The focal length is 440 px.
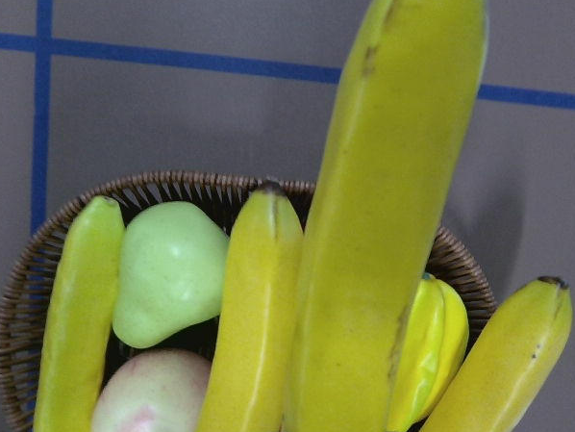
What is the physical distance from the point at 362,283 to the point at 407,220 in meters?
0.026

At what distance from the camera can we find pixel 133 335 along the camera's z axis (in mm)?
251

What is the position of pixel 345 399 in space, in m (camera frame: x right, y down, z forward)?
(0.020, 0.062, 0.149)

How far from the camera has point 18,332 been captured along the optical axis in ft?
0.913

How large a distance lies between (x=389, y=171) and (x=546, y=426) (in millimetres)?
291

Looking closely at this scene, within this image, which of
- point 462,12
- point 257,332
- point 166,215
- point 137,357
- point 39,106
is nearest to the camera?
point 462,12

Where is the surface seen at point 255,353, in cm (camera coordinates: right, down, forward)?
(-1.6, 6.7, 21.7)

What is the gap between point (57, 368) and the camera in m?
0.258

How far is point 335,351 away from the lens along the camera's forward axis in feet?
0.479

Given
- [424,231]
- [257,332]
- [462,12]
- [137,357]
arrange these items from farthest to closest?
[137,357]
[257,332]
[424,231]
[462,12]

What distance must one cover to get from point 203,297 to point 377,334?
0.368 feet

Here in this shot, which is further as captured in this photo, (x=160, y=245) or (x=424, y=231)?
(x=160, y=245)

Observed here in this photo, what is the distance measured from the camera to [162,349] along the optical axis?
0.276m

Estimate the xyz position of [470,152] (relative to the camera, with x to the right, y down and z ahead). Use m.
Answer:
(0.125, -0.043, 0.302)

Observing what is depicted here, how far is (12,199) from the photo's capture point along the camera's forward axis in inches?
11.96

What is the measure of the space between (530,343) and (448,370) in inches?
1.89

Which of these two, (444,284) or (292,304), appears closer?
(292,304)

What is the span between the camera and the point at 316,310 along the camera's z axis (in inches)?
5.95

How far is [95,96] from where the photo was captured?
29.6cm

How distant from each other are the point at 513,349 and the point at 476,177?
0.123m

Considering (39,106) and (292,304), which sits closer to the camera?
(292,304)

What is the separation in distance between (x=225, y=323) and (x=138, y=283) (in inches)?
1.98

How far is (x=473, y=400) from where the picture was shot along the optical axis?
9.50 inches
